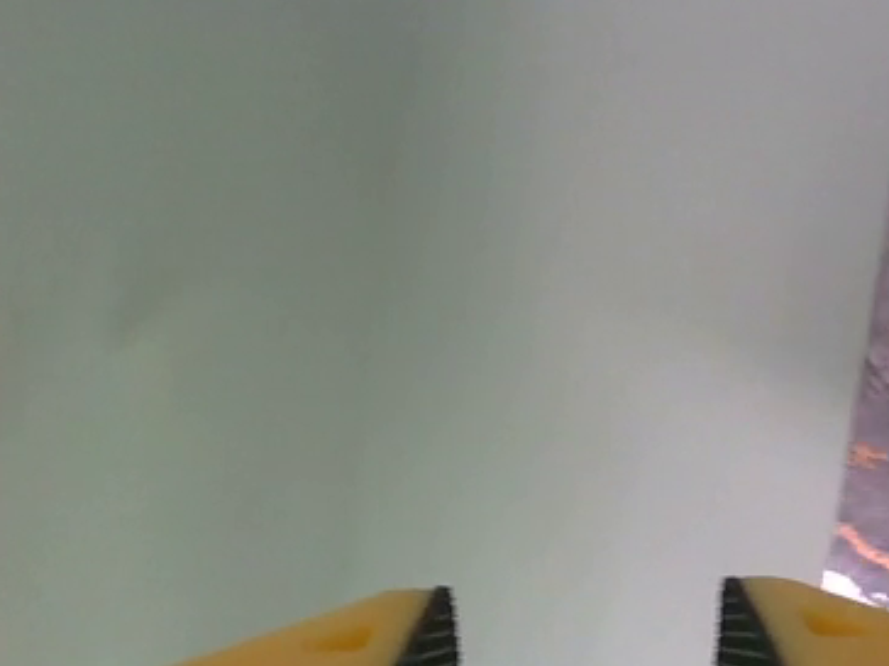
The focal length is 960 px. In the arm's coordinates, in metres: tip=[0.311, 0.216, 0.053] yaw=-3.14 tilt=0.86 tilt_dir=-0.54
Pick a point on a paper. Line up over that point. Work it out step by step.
Paper: at (440, 130)
Where the gripper would land: (795, 536)
Error right in the picture ≈ -0.067 m
Error up in the picture ≈ 0.056 m
Picture right, in the arm's axes = (cos(yaw), sin(yaw)) = (cos(-3.14), sin(-3.14)) = (-1.000, -0.002)
Picture up, in the arm's axes = (-sin(yaw), cos(yaw)) = (0.002, -1.000)
Move = error right × picture right + error up × picture up = -0.067 × (-1.000, -0.002) + 0.056 × (0.002, -1.000) = (0.067, -0.056) m
New position = tip + move = (0.311, 0.216) + (0.067, -0.056) = (0.378, 0.160) m
Length of the move = √(0.067² + (-0.056)²) = 0.087 m
Lined up to begin with (within 0.02 m)? 0.087 ≥ 0.02, so no
